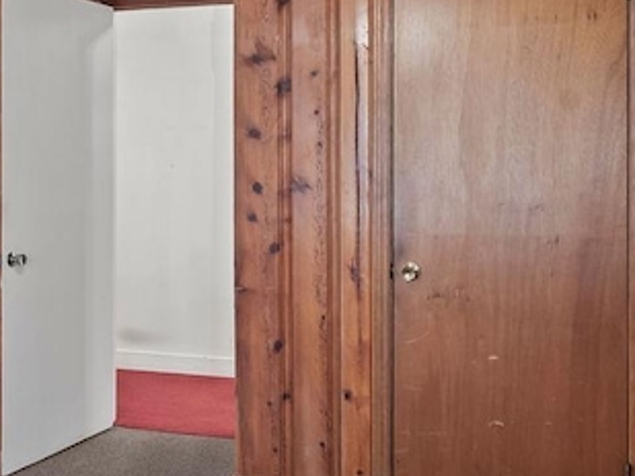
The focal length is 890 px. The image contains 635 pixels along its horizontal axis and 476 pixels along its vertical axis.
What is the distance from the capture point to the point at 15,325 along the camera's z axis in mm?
3607

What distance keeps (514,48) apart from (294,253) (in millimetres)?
1051

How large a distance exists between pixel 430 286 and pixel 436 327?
0.47 ft

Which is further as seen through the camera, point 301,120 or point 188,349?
point 188,349

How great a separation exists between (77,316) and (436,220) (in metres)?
1.81

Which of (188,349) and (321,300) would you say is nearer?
(321,300)

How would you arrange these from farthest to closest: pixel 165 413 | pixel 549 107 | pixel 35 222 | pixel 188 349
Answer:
pixel 188 349
pixel 165 413
pixel 35 222
pixel 549 107

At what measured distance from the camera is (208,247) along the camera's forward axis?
18.5 ft

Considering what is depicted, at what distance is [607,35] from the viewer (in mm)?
2975

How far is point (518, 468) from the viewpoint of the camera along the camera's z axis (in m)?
3.11

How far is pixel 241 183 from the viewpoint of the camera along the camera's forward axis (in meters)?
3.32

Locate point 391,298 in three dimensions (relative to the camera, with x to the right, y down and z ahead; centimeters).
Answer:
(26, 21, 318)

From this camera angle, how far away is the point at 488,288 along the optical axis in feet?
10.2

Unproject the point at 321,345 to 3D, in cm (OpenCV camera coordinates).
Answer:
(1, 39, 328)

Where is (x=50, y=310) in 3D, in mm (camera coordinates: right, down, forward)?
(-1170, 320, 3833)

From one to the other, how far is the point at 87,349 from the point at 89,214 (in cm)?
64

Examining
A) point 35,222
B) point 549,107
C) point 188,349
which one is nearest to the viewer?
point 549,107

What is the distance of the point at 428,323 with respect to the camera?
3158 mm

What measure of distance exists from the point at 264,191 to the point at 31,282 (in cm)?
115

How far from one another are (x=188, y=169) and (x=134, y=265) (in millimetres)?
733

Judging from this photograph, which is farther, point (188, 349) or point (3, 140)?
point (188, 349)

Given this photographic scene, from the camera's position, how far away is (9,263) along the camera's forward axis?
356 centimetres

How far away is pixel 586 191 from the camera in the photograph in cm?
302
